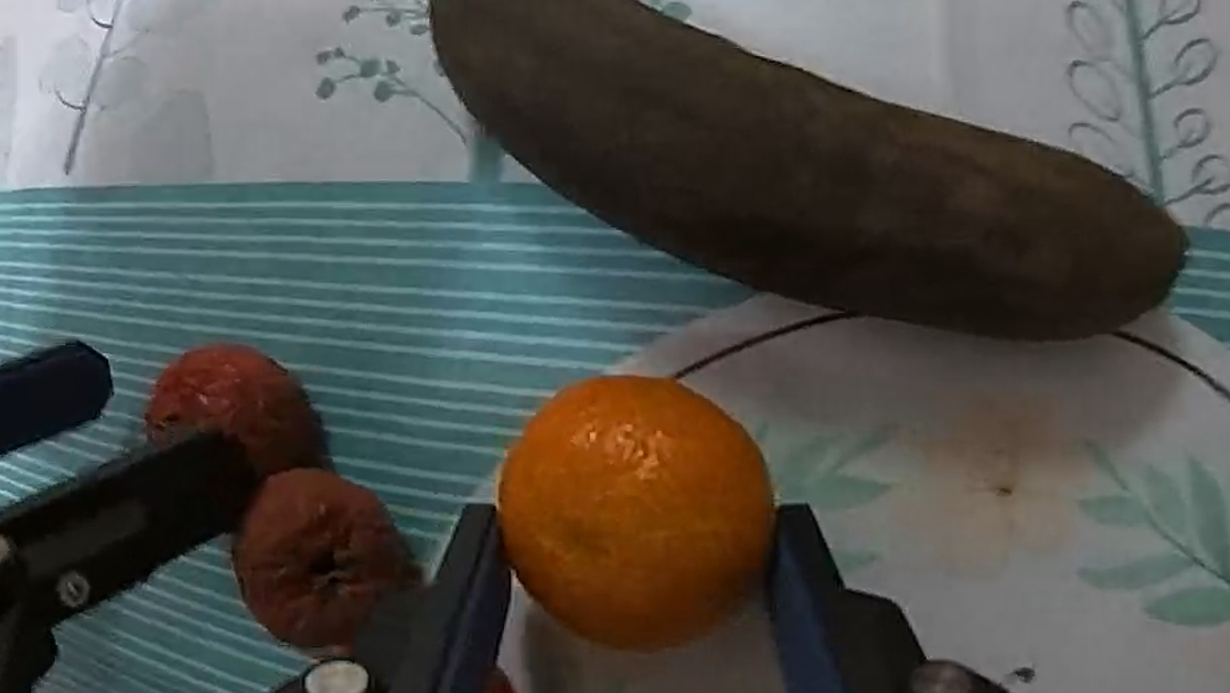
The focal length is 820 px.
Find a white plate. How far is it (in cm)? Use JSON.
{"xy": [1142, 598], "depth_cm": 11.3}
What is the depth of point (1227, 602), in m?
0.11
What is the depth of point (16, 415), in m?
0.13
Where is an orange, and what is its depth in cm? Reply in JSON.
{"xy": [637, 511], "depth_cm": 10.2}
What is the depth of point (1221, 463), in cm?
11.5
